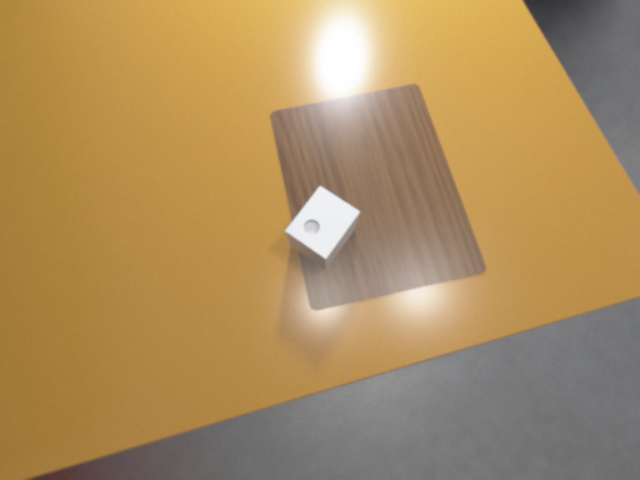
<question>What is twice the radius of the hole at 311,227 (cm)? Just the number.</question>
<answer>2</answer>
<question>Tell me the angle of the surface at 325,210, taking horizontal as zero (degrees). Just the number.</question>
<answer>0</answer>
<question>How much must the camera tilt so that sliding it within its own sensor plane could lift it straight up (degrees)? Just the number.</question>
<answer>74</answer>
